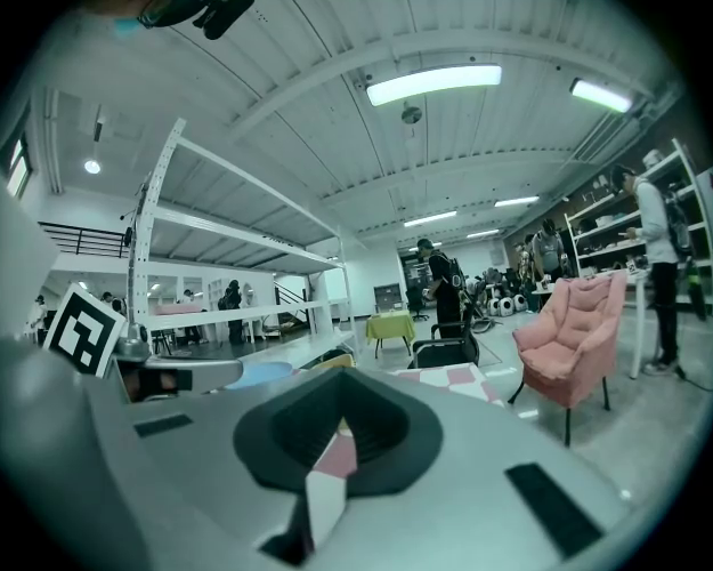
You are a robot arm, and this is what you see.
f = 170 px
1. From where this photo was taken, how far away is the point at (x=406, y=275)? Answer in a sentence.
Looking through the camera, the point at (x=406, y=275) is about 495 cm away.
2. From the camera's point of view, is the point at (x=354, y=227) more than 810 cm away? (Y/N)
N
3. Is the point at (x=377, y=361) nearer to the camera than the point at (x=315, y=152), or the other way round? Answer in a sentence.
Comparing the point at (x=315, y=152) and the point at (x=377, y=361), the smaller distance from the camera belongs to the point at (x=315, y=152).
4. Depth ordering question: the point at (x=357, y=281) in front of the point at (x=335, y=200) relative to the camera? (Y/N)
N
